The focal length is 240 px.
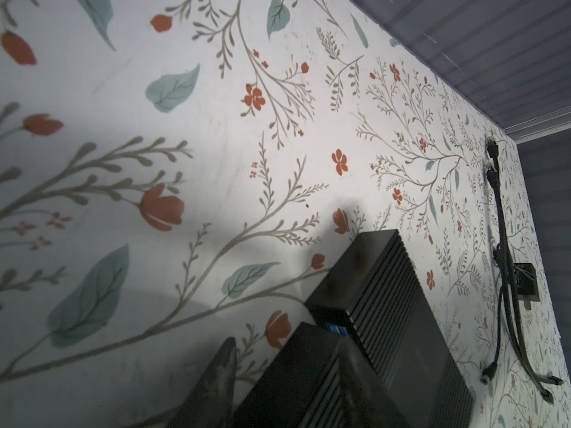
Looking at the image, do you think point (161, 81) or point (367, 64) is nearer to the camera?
point (161, 81)

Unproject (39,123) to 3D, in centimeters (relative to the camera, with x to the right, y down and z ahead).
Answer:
(-7.9, -2.7, 7.8)

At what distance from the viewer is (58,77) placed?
0.08m

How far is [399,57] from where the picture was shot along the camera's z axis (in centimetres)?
25.6

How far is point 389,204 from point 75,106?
7.80 inches

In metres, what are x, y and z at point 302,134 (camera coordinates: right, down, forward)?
(0.010, -0.046, 0.149)

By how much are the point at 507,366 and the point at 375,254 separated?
1.114 ft

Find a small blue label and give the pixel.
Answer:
(336, 330)

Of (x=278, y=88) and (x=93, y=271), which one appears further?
(x=278, y=88)

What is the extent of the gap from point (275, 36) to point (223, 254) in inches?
5.03

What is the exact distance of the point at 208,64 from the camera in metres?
0.12

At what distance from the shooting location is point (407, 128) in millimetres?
241

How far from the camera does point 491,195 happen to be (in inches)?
15.62

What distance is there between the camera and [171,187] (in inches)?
3.89

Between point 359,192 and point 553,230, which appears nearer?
point 359,192

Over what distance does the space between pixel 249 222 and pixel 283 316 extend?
47 mm

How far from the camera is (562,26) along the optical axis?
31.9 cm

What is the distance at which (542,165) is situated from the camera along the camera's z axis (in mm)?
607
